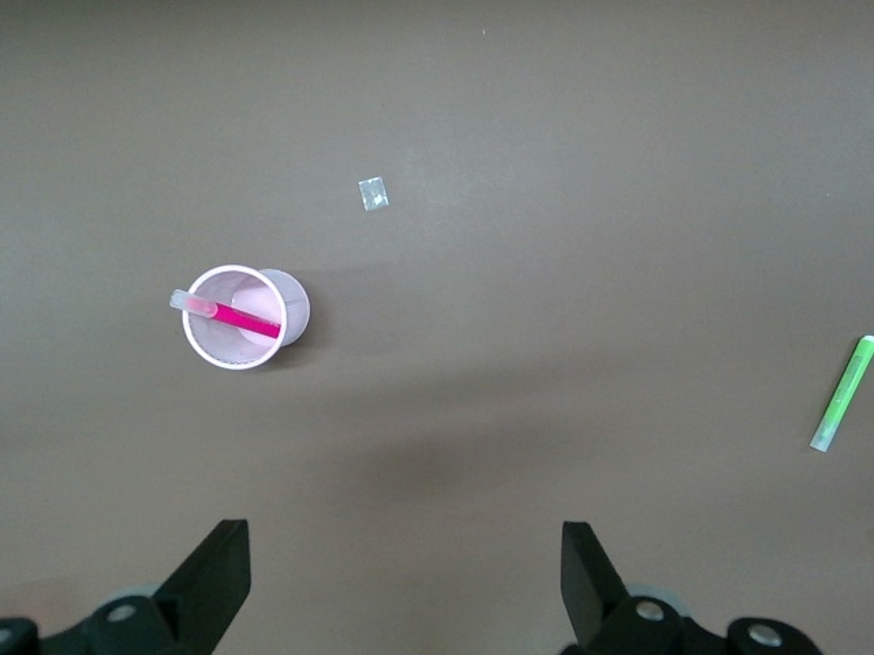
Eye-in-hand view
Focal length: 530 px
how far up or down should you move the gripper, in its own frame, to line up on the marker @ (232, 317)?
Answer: Up by 1.9 inches.
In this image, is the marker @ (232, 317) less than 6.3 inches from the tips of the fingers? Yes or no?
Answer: No.
